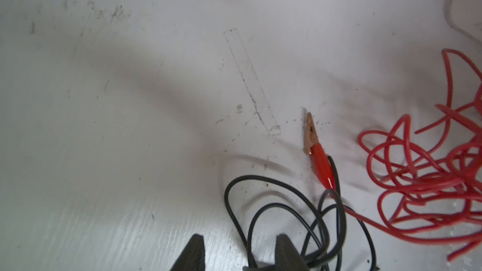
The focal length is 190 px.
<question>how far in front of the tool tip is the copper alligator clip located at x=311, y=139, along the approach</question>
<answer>About 84 mm</answer>
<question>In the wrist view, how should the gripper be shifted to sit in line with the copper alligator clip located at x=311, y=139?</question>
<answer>Right by 62 mm, up by 14 mm</answer>
